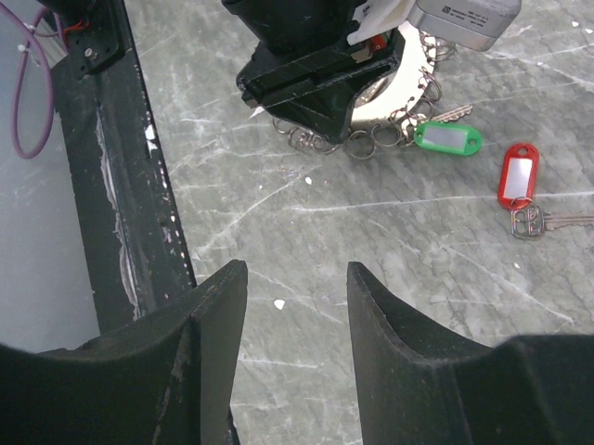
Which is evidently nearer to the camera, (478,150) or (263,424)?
(478,150)

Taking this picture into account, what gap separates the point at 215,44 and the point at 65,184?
23.1cm

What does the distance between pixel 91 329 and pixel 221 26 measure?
0.335 meters

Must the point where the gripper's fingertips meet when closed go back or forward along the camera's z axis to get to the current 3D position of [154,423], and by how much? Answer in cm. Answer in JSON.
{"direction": "back", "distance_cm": 8.5}

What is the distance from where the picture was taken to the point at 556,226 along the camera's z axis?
0.265 meters

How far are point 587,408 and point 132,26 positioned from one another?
54.3 cm

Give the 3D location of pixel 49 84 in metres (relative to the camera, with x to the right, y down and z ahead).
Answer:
(-0.304, -0.169, 0.500)

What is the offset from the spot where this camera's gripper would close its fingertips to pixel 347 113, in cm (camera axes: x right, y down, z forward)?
(3.6, -9.3, 12.5)

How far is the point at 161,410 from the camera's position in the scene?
2.65 inches

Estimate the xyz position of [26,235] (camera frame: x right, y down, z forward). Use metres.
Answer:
(-0.314, 0.016, 0.474)

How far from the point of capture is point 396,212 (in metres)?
0.310

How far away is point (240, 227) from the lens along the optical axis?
0.364 m

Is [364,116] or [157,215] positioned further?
[157,215]

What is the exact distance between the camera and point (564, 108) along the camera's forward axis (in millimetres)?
274

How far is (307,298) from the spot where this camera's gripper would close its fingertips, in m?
0.184

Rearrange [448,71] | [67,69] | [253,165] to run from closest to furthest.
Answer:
[448,71] → [253,165] → [67,69]

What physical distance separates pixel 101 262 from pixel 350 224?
26.3 cm

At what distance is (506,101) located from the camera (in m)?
0.291

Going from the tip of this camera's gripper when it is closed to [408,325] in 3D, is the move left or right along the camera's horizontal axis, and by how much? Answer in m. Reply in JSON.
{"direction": "right", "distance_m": 0.025}

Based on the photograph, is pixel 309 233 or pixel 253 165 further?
pixel 253 165

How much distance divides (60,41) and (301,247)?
0.423 m

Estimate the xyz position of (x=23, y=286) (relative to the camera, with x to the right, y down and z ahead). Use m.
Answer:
(-0.308, 0.073, 0.461)

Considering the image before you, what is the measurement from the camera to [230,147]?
383 mm

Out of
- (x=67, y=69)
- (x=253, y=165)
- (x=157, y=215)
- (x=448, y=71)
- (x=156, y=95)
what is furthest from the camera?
(x=67, y=69)

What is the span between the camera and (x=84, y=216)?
0.438m

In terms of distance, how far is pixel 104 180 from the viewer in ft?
1.421

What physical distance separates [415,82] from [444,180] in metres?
0.083
